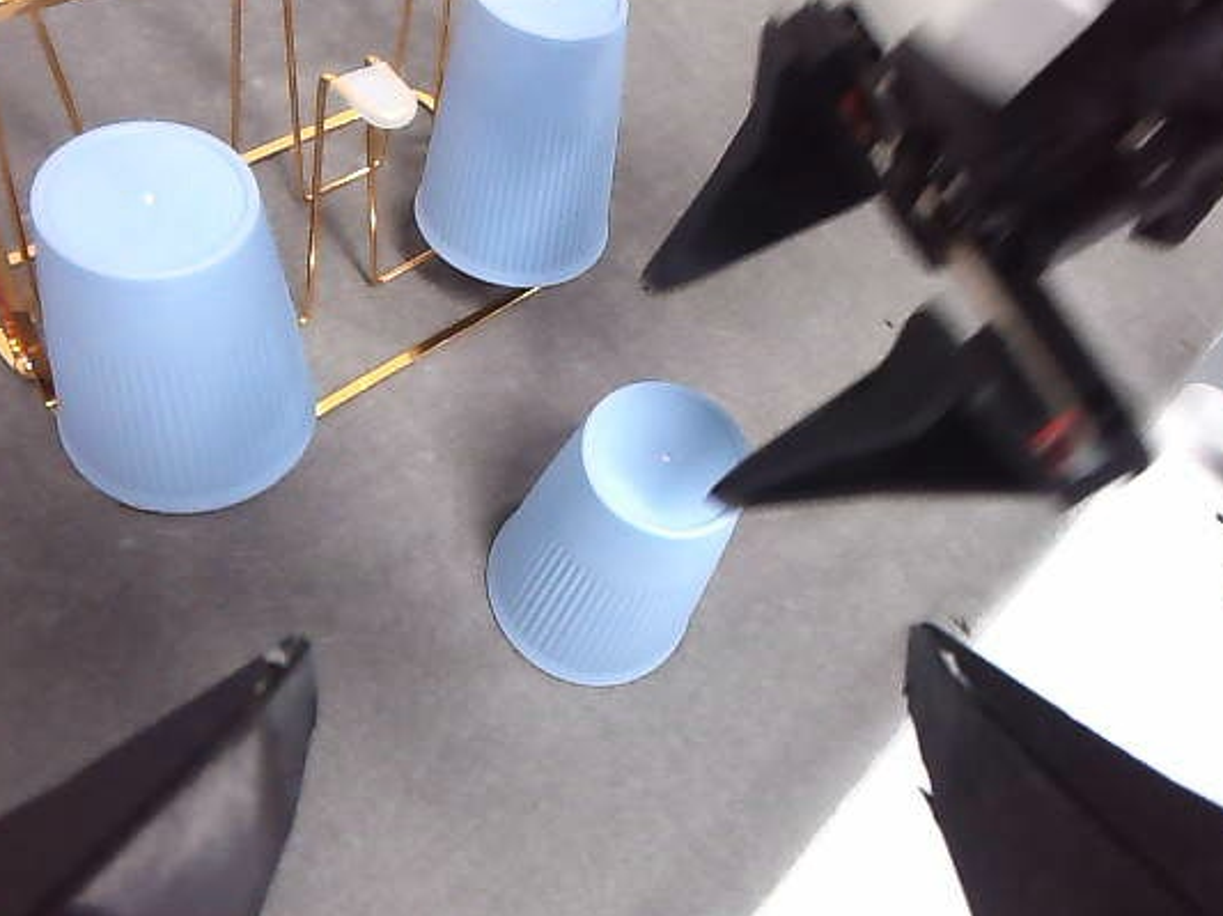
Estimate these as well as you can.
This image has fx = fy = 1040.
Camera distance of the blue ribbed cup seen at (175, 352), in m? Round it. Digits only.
0.29
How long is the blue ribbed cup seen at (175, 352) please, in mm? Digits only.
125
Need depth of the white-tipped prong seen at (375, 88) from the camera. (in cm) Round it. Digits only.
32
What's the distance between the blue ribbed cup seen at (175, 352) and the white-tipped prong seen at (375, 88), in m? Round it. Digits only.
0.10
